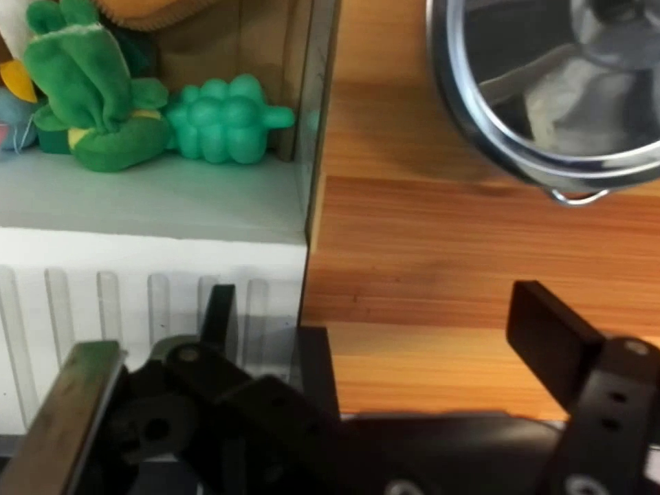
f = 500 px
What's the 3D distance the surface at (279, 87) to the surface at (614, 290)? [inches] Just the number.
6.7
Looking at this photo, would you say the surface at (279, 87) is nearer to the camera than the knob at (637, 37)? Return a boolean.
false
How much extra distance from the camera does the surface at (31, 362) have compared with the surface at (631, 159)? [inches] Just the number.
1.9
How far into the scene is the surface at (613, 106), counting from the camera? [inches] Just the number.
5.6
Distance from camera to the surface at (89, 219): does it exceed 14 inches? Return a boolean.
false
